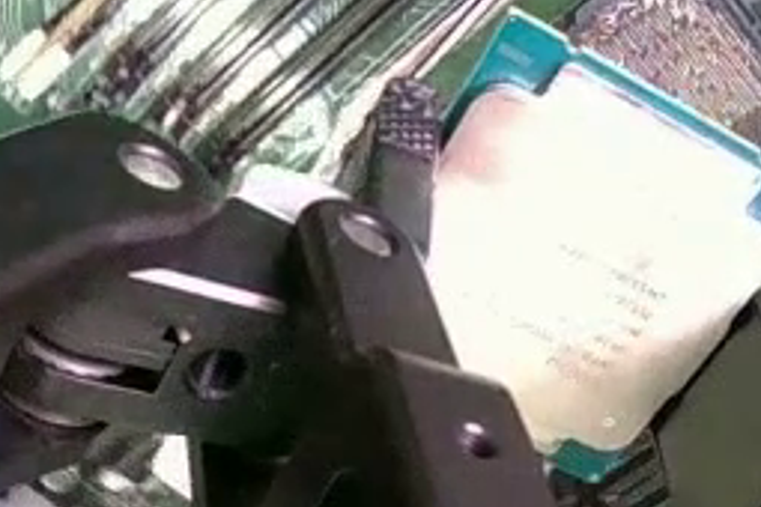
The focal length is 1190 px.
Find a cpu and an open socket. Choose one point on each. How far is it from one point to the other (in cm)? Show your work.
Cpu: pixel (613, 281), depth ≈ 14.4 cm
Open socket: pixel (711, 25), depth ≈ 18.9 cm
Difference across the image ≈ 4.9 cm
Depth difference = 18.9 - 14.4 = 4.5 cm
Distance = √(difference across the image² + depth difference²) = √(4.9² + 4.5²) = 6.7 cm
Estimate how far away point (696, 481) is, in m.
0.14
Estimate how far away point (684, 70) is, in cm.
19.2
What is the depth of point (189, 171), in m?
0.11
